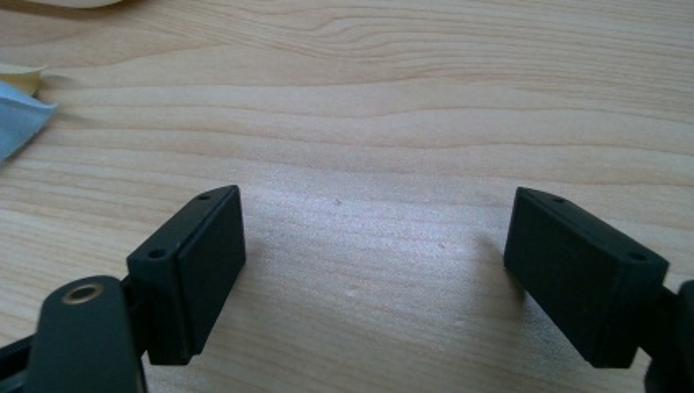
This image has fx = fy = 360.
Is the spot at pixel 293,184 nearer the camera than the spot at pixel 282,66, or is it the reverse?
The spot at pixel 293,184.
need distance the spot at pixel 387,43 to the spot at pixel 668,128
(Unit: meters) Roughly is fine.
Roughly 0.11 metres.
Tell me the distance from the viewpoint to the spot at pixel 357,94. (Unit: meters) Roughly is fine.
Roughly 0.13 metres.
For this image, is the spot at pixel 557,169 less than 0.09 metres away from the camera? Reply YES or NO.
NO.
